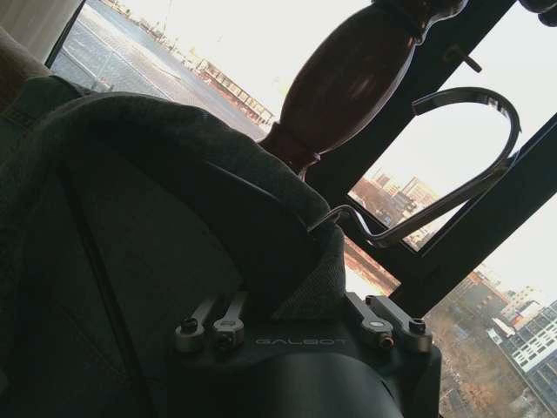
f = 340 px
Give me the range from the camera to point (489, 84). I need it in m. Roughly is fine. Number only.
1.13
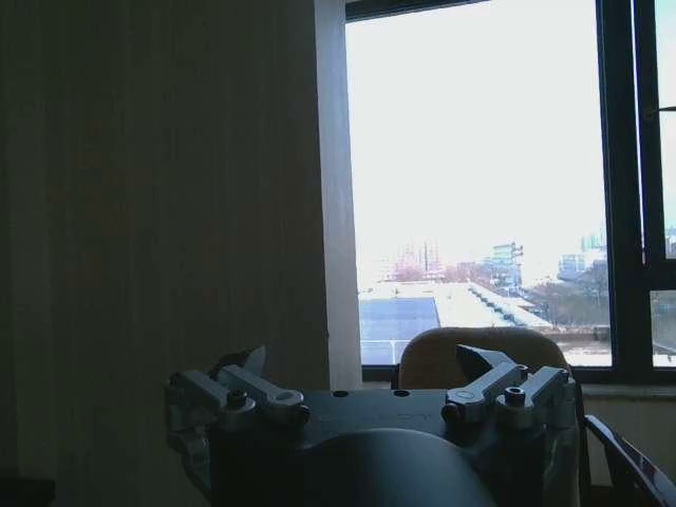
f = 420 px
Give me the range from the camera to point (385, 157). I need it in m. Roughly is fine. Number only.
1.38
